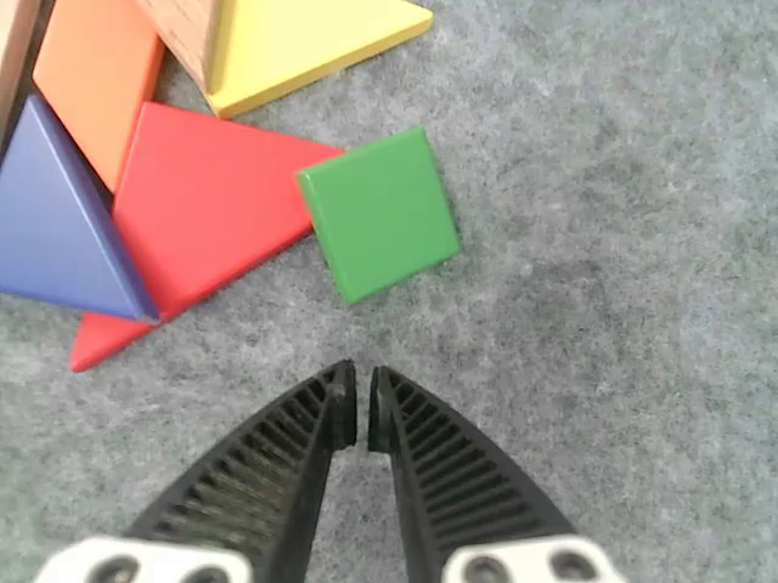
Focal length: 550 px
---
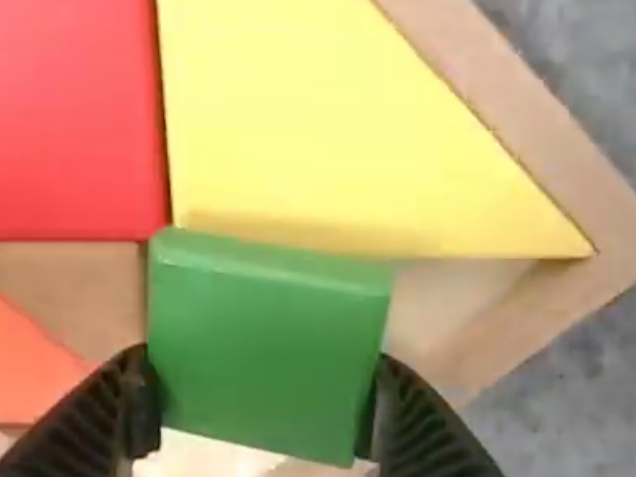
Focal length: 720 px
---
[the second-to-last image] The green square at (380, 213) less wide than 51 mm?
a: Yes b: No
a
